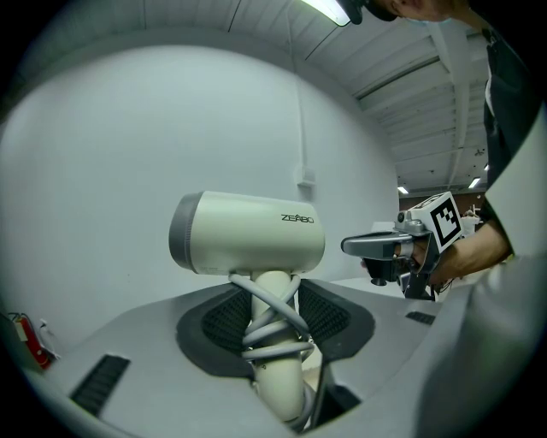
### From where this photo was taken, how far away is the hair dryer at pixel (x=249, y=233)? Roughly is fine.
0.08 m

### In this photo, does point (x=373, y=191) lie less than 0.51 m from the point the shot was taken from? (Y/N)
N

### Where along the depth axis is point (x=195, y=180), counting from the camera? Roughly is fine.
0.42 m

